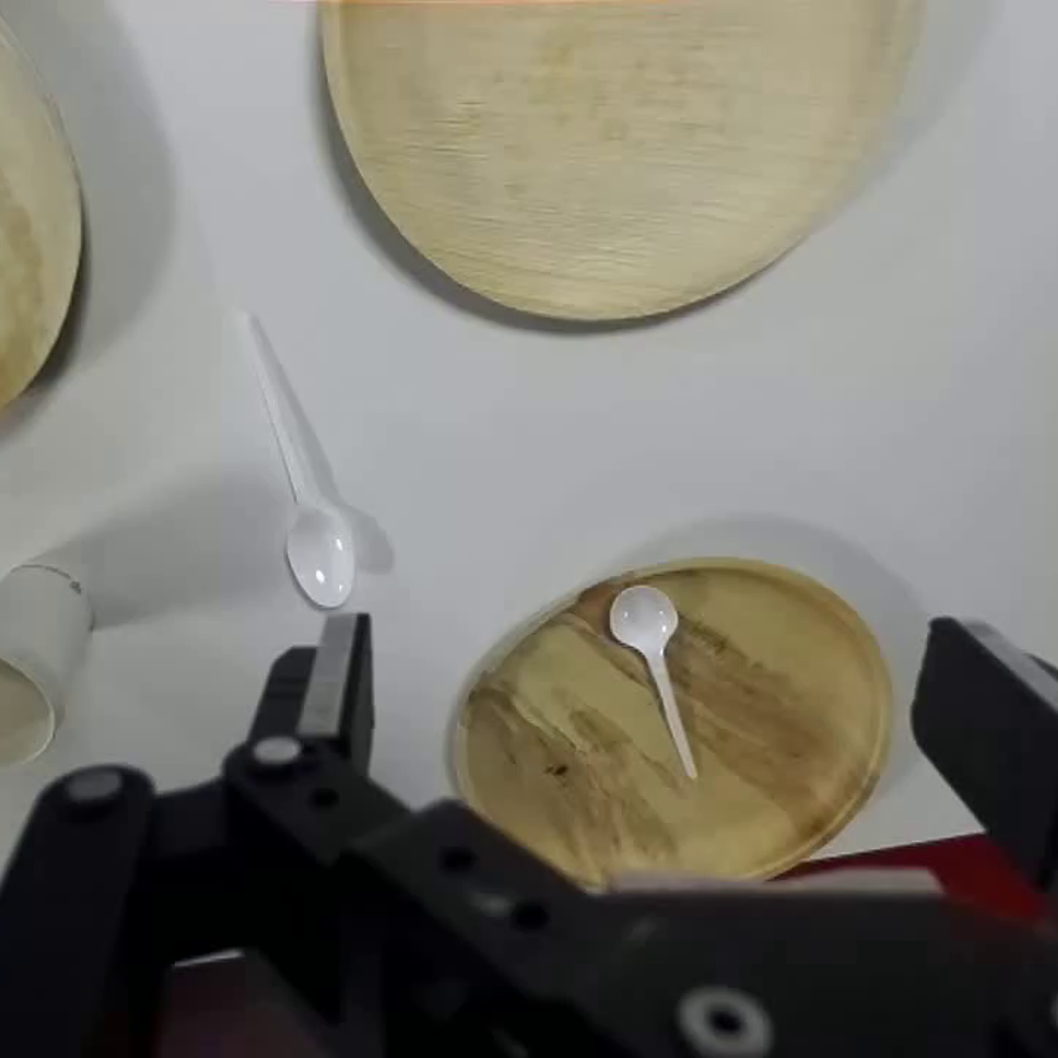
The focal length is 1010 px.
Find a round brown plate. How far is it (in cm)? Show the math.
Location: (565, 761)
Edges: (453, 729), (891, 712)
Span in the image = √((891 - 453)² + (729 - 712)²) = 438 px
Actual span ≈ 25.3 cm
Distance = focal length × actual span / span in the image = 1010 × 25.3 / 438 = 58.3 cm
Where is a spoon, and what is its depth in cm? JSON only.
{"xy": [642, 622], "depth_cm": 56.4}
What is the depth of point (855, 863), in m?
0.666
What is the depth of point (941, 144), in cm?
45.4
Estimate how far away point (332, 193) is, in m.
0.471
